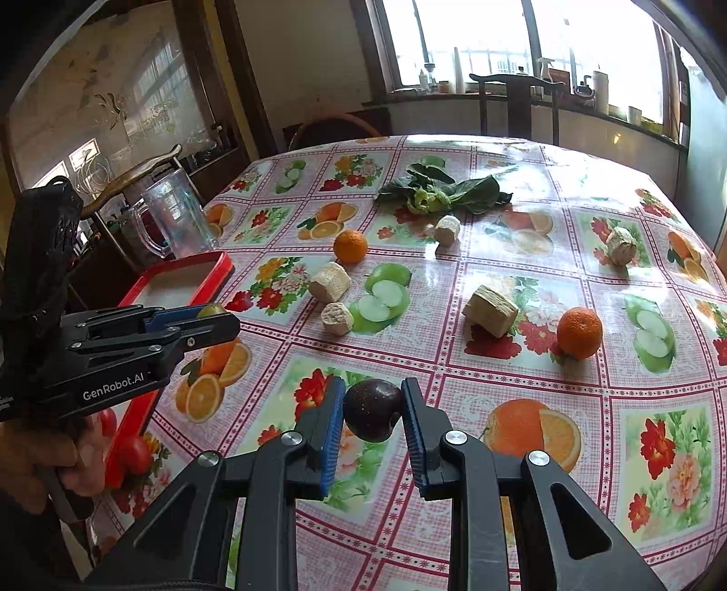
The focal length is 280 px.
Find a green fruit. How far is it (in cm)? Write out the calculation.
Pixel: (392, 272)
Endpoints: (366, 279), (410, 272)
Span in the image = sqrt((410 - 366)^2 + (279 - 272)^2) = 45 px
Real span ≈ 4.2 cm
Depth = focal length * real span / span in the image = 280 * 4.2 / 45 = 26.1 cm
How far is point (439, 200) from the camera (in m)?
0.294
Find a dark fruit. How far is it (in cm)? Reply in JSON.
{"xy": [372, 403], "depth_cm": 10.3}
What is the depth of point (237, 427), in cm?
17.4
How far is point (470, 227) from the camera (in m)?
0.285
